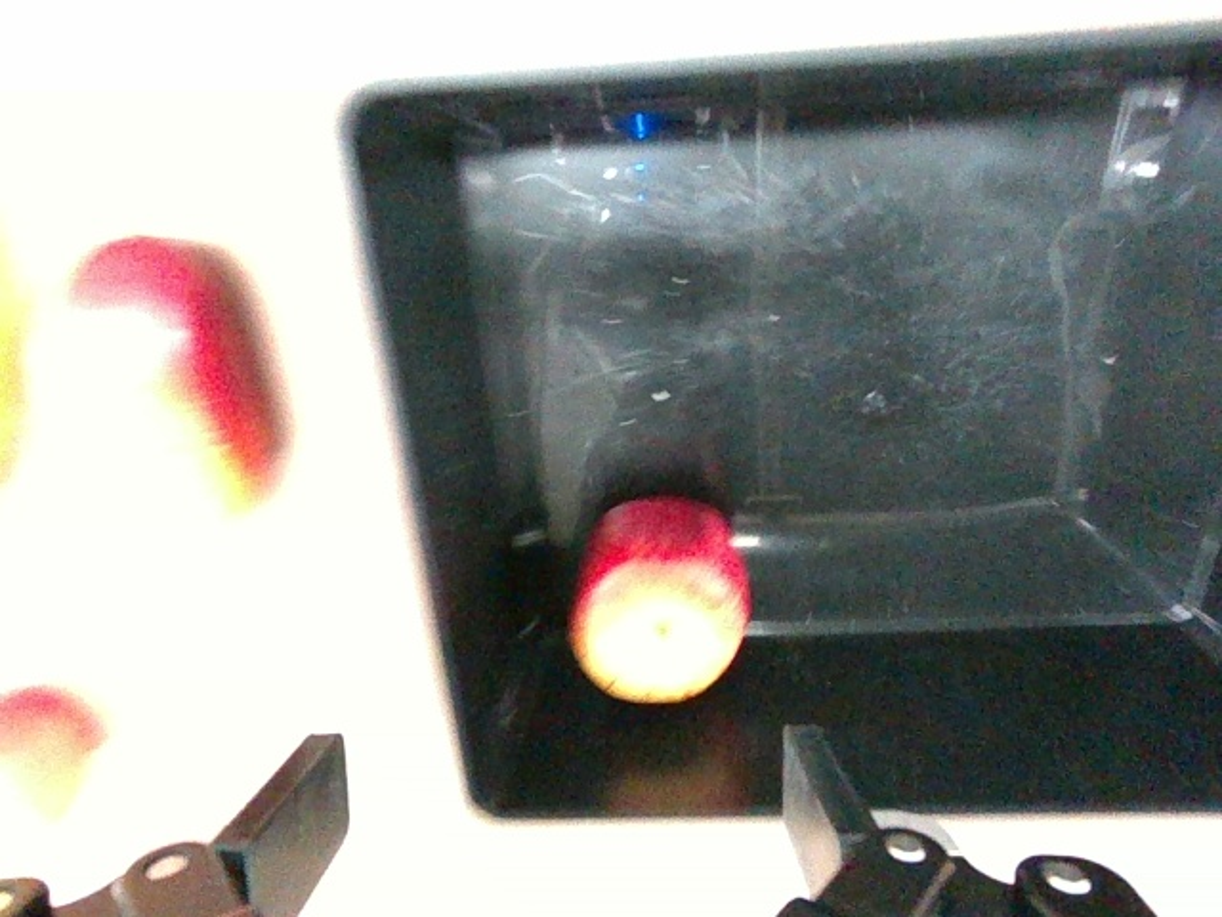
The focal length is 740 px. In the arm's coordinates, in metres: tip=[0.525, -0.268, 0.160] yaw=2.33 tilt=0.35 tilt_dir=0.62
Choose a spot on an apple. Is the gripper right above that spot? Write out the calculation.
Apple: pixel (659, 616)
Where the gripper would land: (610, 445)
Gap right in the picture ≈ 0.020 m
Gap up in the picture ≈ -0.038 m
Picture right, in the arm's axes = (cos(yaw), sin(yaw)) = (cos(2.33), sin(2.33)) = (-0.688, 0.725)
Picture up, in the arm's axes = (-sin(yaw), cos(yaw)) = (-0.725, -0.688)
Move = gap right × picture right + gap up × picture up = 0.020 × (-0.688, 0.725) + (-0.038) × (-0.725, -0.688) = (0.014, 0.041) m
Target = tip + move = (0.525, -0.268) + (0.014, 0.041) = (0.539, -0.227) m
Length of the move = √(0.014² + 0.041²) = 0.043 m
Lined up (within 0.02 m)? 0.043 ≥ 0.02, so no
